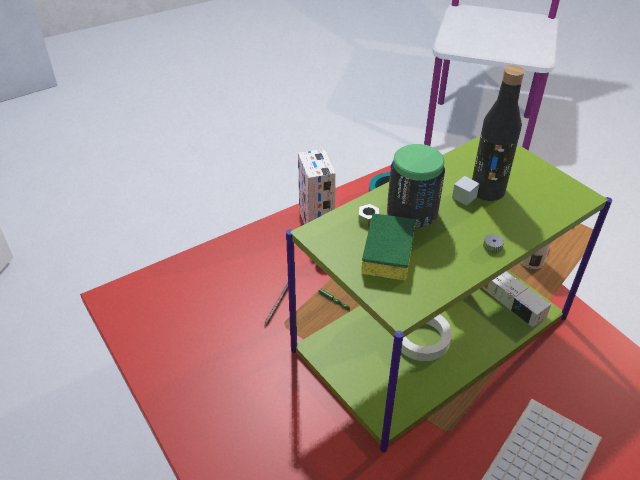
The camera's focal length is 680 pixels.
closer: the box at (315, 184) or the surface at (399, 291): The surface at (399, 291).
range the block at (465, 190) to the gear at (493, 243): 12 cm.
the box at (315, 184) → the jar at (416, 184) length: 44 cm.
nearer to lens (the jar at (416, 184) / the surface at (600, 265)): The jar at (416, 184).
distance camera to the gear at (493, 243): 107 cm.
Euclidean the surface at (399, 291)–the surface at (368, 390): 30 cm.
the surface at (600, 265) to the surface at (446, 320) straight line: 125 cm.
